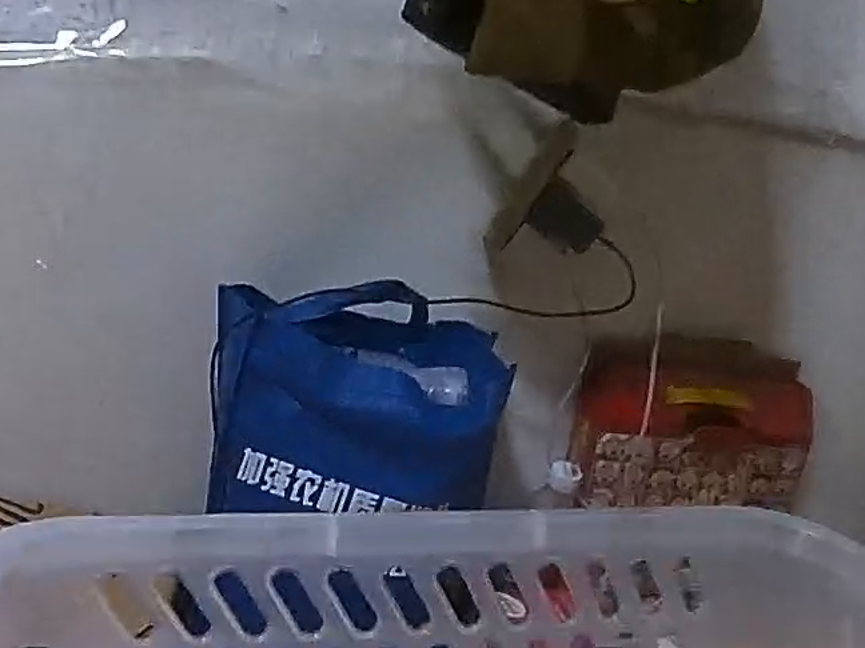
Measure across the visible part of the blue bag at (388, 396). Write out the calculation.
Actual span ≈ 26.4 cm
Edge pixels: (211, 396), (509, 396)
Span in pixels = 509 - 211 = 298 px
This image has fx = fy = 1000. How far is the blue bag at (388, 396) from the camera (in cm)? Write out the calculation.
Distance from the camera = focal length · actual span / span in pixels = 1000 · 26.4 / 298 = 88.6 cm
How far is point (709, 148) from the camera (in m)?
0.910
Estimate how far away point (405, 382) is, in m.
0.843
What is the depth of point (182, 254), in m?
0.914
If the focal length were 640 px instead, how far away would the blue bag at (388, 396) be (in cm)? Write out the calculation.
Distance from the camera = focal length · actual span / span in pixels = 640 · 26.4 / 298 = 56.7 cm
